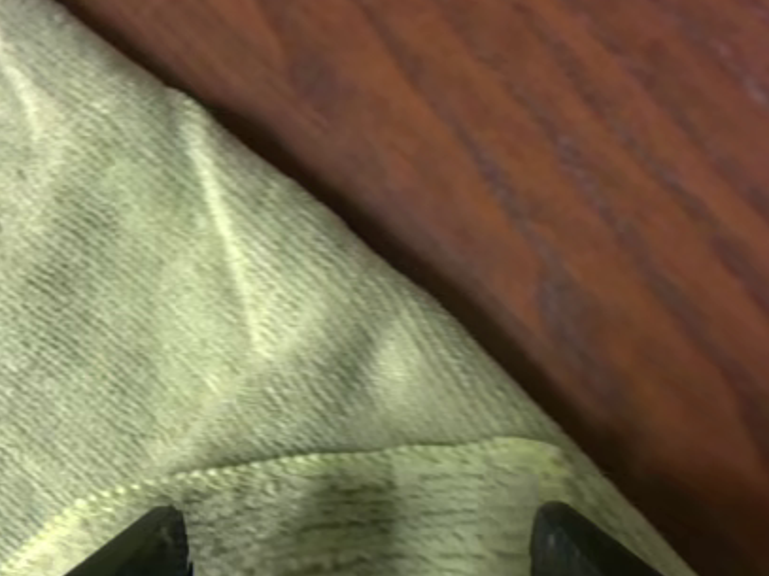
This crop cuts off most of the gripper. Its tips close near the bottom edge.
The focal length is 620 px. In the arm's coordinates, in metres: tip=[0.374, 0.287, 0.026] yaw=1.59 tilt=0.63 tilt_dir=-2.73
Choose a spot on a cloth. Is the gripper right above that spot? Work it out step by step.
Cloth: pixel (85, 333)
Spot straight below the gripper: (373, 535)
Gap right in the image: about -0.070 m
Gap up in the image: about 0.040 m
Image right, in the arm's axes = (cos(yaw), sin(yaw)) = (cos(1.59), sin(1.59)) = (-0.019, 1.000)
Image up, in the arm's axes = (-sin(yaw), cos(yaw)) = (-1.000, -0.019)
Move = gap right * image right + gap up * image up = -0.070 * (-0.019, 1.000) + 0.040 * (-1.000, -0.019) = (-0.039, -0.071) m
Goal = tip + move = (0.374, 0.287) + (-0.039, -0.071) = (0.335, 0.216) m
Length of the move = sqrt((-0.039)^2 + (-0.071)^2) = 0.081 m
Lined up (within 0.02 m)? 0.081 >= 0.02, so no
